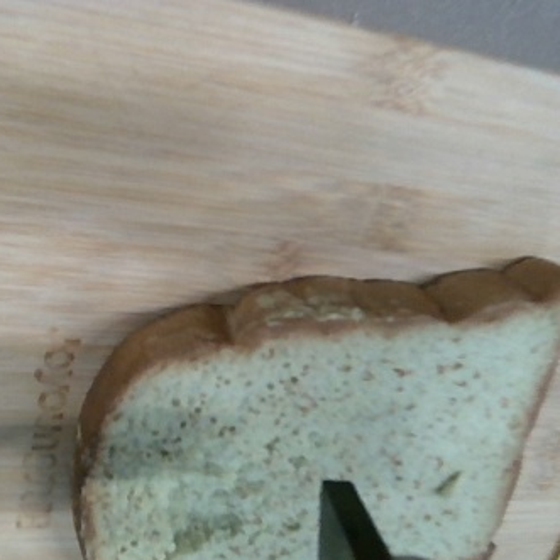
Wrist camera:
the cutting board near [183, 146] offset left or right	Right 0.4 in
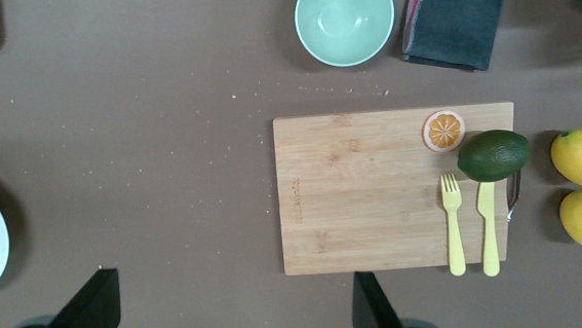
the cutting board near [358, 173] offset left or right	Right 5.7 in
